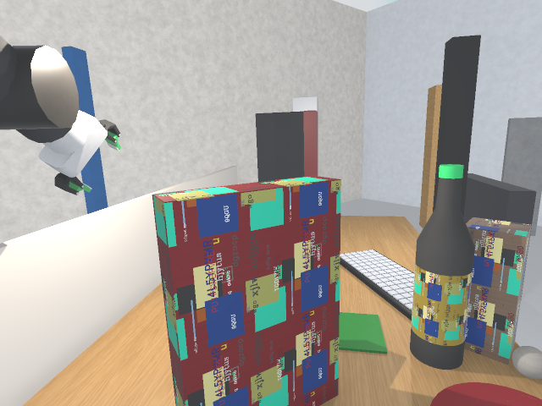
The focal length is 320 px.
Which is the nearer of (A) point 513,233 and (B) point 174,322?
(B) point 174,322

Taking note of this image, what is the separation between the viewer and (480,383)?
1.401 feet

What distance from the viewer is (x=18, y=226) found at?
224.8 cm

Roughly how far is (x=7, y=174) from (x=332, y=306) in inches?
102.29

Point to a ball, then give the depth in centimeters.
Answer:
[528,361], 44.1 centimeters

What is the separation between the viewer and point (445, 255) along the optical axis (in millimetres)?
441

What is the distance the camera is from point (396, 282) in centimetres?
72.0

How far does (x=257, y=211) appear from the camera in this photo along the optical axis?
1.055 ft

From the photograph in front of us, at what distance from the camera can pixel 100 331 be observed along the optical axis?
58.3cm

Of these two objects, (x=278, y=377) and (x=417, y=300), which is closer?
(x=278, y=377)

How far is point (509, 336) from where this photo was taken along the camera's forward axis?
1.549 ft

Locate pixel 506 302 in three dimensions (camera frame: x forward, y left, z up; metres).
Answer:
(0.467, -0.345, -0.146)

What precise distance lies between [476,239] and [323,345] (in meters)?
0.283

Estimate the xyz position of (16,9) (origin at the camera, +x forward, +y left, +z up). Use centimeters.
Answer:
(208.1, 166.2, 126.3)

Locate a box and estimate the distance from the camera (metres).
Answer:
(252, 291), 0.335 metres

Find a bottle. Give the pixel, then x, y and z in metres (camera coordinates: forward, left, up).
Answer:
(443,278), at (0.449, -0.243, -0.107)

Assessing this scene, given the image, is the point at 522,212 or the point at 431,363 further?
the point at 522,212

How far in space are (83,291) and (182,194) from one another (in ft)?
1.202

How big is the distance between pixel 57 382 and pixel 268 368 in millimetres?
345

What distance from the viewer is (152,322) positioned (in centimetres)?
62.3

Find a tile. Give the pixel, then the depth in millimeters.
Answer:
[361,333], 560 millimeters
